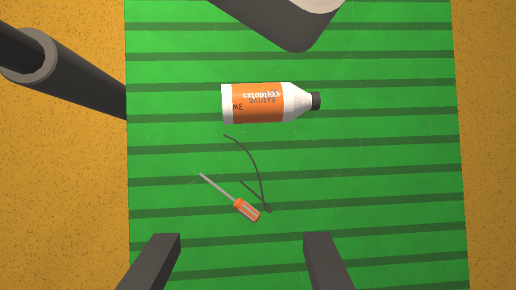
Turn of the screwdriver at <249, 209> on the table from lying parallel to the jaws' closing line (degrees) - 39°
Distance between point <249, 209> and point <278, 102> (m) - 0.173 meters
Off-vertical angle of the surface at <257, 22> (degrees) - 0°
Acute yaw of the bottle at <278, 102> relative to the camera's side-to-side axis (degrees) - 3°
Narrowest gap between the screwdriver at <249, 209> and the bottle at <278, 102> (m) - 0.085 meters
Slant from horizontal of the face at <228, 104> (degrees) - 11°
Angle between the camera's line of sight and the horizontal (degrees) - 85°
